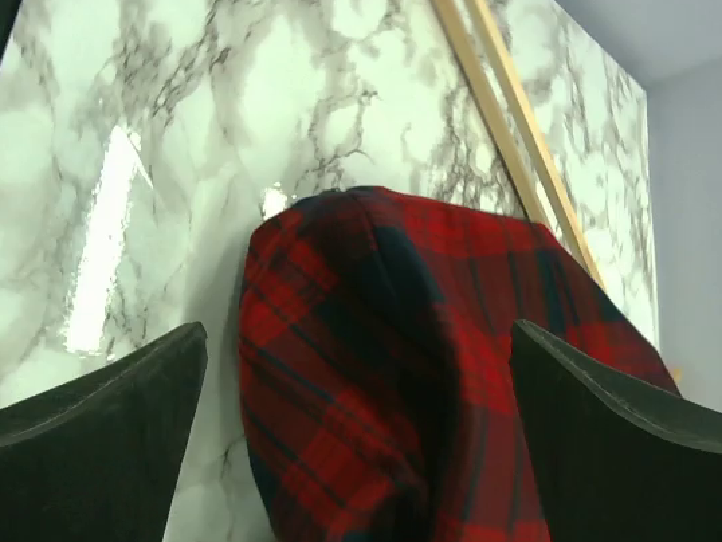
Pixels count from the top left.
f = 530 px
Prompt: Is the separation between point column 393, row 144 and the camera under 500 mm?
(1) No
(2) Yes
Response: 2

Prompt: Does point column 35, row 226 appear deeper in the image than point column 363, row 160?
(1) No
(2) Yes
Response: 1

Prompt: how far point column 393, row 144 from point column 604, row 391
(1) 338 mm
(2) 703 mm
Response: 1

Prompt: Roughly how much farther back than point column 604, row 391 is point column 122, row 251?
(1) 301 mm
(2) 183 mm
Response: 2

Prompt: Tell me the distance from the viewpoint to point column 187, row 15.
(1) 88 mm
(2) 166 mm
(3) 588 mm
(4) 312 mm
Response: 4

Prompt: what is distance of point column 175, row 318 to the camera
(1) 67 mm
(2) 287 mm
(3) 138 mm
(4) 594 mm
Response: 2

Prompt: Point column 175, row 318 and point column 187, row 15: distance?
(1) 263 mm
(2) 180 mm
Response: 2

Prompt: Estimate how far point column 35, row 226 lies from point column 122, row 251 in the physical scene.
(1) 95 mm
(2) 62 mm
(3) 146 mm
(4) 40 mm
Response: 4

